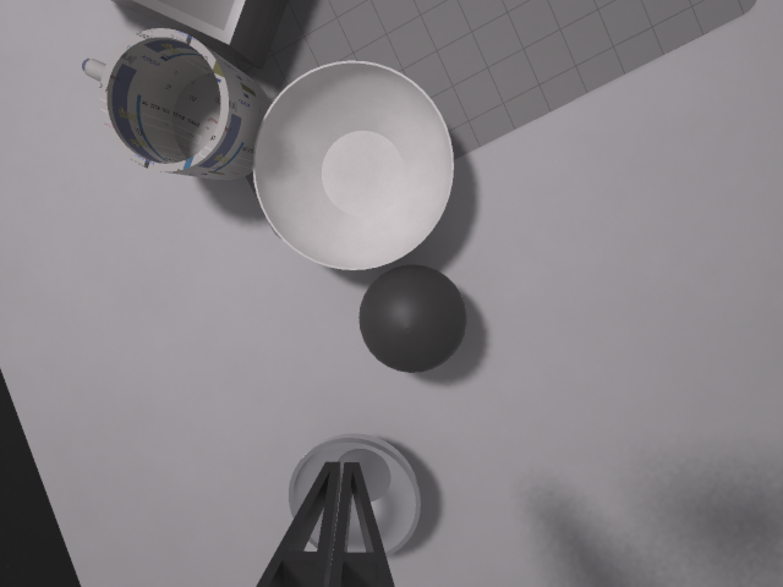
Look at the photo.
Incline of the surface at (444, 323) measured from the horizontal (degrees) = 38
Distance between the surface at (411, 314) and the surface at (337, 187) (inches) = 4.3
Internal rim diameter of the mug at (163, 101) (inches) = 2.5
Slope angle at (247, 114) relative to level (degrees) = 90
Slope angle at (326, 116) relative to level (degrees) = 45
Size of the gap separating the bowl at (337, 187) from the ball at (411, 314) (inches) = 0.2
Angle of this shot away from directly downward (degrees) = 11
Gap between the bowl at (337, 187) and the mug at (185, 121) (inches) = 0.2
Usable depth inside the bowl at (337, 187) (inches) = 1.5
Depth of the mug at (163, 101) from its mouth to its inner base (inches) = 2.5
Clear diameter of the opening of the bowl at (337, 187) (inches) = 4.5
